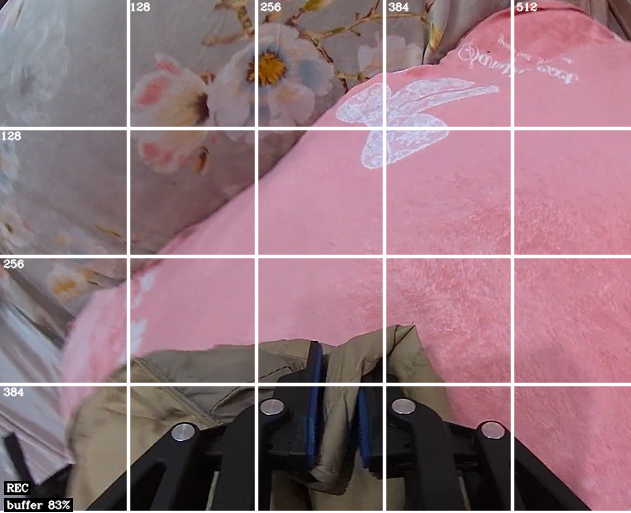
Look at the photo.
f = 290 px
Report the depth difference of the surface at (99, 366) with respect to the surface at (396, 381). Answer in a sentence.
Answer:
Along the optical axis, the surface at (99, 366) is offset behind the surface at (396, 381) by 38.4 cm.
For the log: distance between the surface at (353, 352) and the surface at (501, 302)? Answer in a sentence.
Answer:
The direct distance between the surface at (353, 352) and the surface at (501, 302) works out to 8.5 cm.
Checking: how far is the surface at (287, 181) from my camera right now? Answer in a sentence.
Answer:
The estimated depth of the surface at (287, 181) from the camera is 39.3 cm.
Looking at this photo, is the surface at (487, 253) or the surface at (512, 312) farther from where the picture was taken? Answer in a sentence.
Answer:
Of the two, the surface at (487, 253) and the surface at (512, 312), the farther is the surface at (487, 253).
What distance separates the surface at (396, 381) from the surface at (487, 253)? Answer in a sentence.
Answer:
The distance from the surface at (396, 381) to the surface at (487, 253) is 10.5 cm.
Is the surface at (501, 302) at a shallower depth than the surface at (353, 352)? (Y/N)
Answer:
N.
